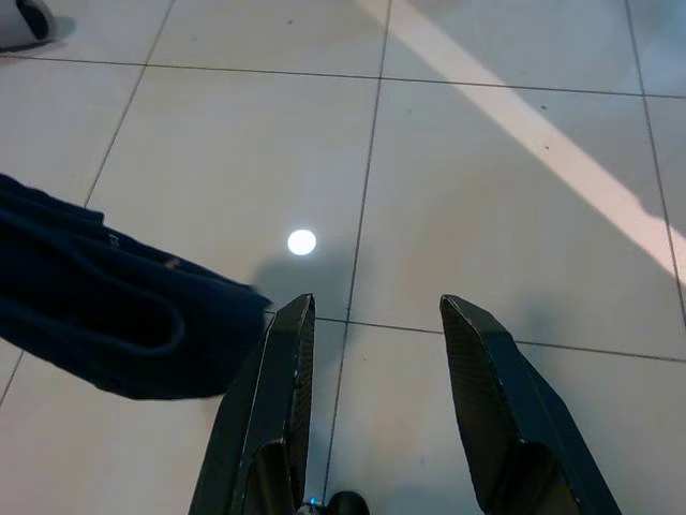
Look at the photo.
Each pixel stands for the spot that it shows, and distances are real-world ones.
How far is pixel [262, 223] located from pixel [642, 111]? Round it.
approx. 80 cm
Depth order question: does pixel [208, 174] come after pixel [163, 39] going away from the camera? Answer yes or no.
no
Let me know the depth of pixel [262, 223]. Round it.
approx. 86 cm
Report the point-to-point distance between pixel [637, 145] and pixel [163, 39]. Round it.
approx. 108 cm
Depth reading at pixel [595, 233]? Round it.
approx. 81 cm
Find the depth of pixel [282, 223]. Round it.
approx. 86 cm
